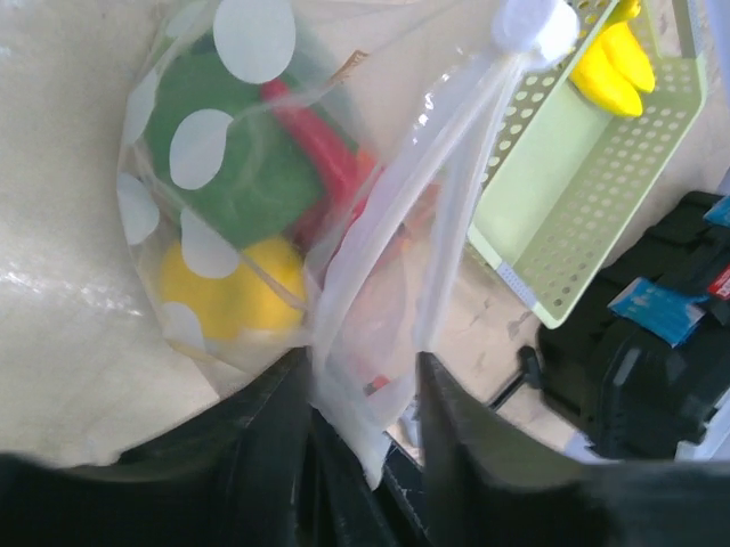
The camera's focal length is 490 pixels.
Tell me how far into the scene the spot at pixel (x=660, y=23) sits, measured from the camera. Reply in plain English.
Answer:
I'd estimate 17.4 inches.
Which of the spot at pixel (x=43, y=413) and the spot at pixel (x=686, y=457) is at the front, depth-wise? Reply in plain English.
Answer:
The spot at pixel (x=43, y=413) is nearer.
Please report the distance between the lens and the spot at pixel (x=638, y=435). Reply in plain English.
Answer:
22.0 inches.
Find the distance between the spot at pixel (x=487, y=426) and the camera. Reply in plain English.
Answer:
I'd estimate 3.4 inches.
What depth would a depth sensor at the camera report for the spot at pixel (x=113, y=293)? Reply in plain English.
Answer:
The depth is 12.2 inches.
i need the depth for the spot at pixel (x=684, y=229)
Reply in plain English.
Answer:
Roughly 26.3 inches.
Report the point-to-point distance between the spot at pixel (x=113, y=293) and the spot at pixel (x=684, y=229). Reply in plain English.
Answer:
The distance is about 27.8 inches.
What's the spatial distance between the spot at pixel (x=638, y=435) and the spot at pixel (x=686, y=457)? Reply in plain English.
Answer:
Around 2.1 inches.
